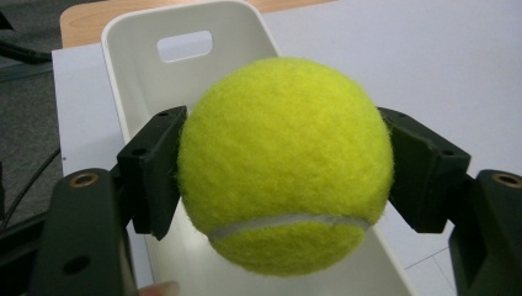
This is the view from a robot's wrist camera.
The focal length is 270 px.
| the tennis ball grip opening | 2.1 in |
